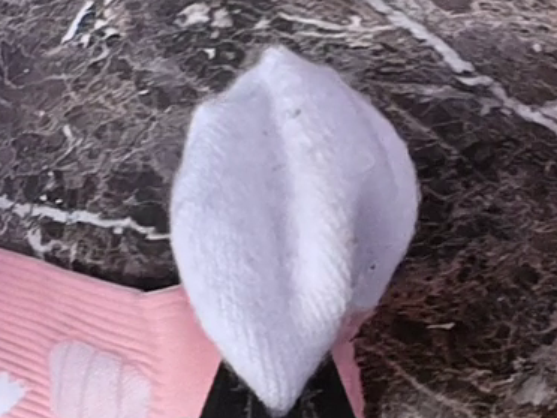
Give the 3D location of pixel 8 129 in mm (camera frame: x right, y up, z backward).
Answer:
(-145, 40, -247)

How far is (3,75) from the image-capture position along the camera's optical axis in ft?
0.838

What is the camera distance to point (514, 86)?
165 mm

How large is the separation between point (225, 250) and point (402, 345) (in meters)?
0.111

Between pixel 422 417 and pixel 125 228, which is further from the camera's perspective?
pixel 125 228

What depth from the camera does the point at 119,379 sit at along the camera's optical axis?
0.619 ft

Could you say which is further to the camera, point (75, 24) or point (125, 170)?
point (75, 24)

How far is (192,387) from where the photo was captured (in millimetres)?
176

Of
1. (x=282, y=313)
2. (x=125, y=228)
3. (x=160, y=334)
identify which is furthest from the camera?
(x=125, y=228)

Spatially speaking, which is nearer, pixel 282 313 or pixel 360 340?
pixel 282 313

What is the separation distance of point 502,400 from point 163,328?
12.2 cm

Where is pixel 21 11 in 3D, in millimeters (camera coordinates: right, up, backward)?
(-152, 113, -260)

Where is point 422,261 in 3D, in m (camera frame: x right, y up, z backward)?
(0.049, -0.018, -0.169)

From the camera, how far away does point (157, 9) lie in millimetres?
223

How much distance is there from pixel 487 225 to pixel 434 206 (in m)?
0.019

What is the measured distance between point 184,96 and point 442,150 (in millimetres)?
108

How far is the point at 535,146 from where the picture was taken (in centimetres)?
16.0

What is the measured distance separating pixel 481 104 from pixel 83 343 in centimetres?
18.1

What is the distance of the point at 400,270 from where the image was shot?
17.1 centimetres

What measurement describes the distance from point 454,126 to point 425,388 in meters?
0.091

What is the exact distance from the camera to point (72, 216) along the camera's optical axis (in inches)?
8.76

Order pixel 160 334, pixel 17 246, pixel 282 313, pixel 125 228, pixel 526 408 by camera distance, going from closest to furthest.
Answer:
1. pixel 282 313
2. pixel 526 408
3. pixel 160 334
4. pixel 125 228
5. pixel 17 246

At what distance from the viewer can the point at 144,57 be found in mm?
221
